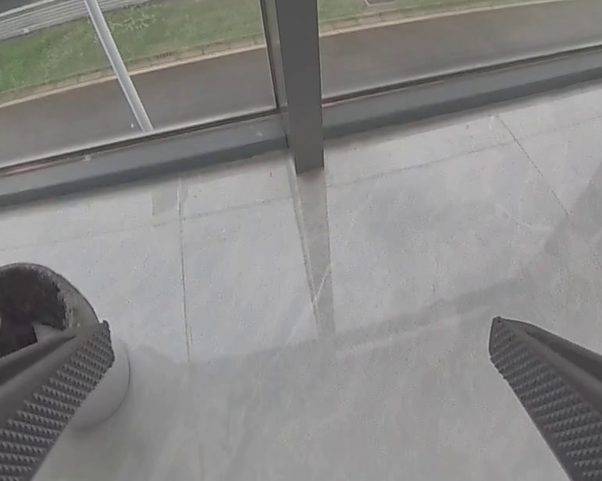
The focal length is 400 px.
Query: Which is further into the scene, the spot at pixel [333, 416] or the spot at pixel [481, 8]?
Result: the spot at pixel [481, 8]
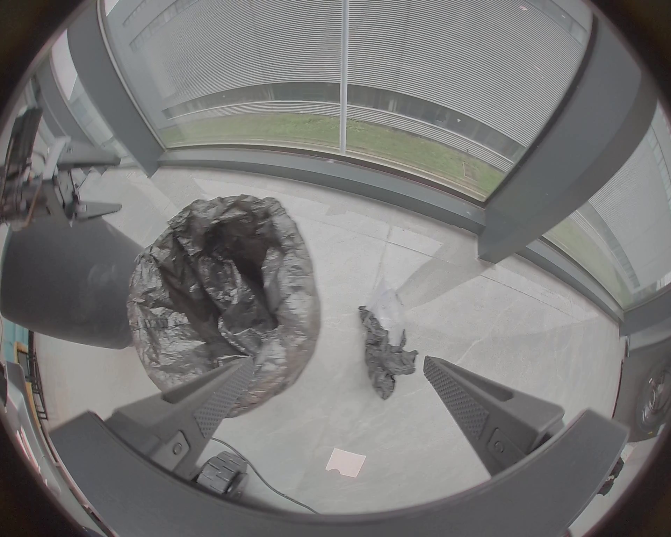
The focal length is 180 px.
Query: Which is further into the scene, the spot at pixel [252, 158] or the spot at pixel [466, 332]?
Result: the spot at pixel [252, 158]
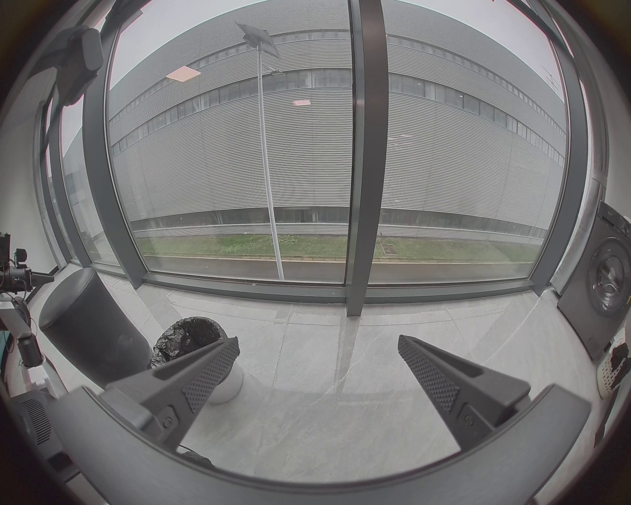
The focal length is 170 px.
Query: Which is further into the scene, the spot at pixel [189, 185] or the spot at pixel [340, 157]?
Result: the spot at pixel [189, 185]
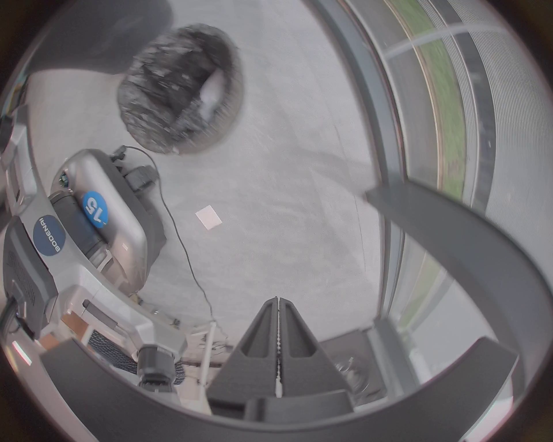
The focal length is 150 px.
Query: Which is further into the scene, the spot at pixel [186, 229] or the spot at pixel [391, 124]?
Result: the spot at pixel [186, 229]
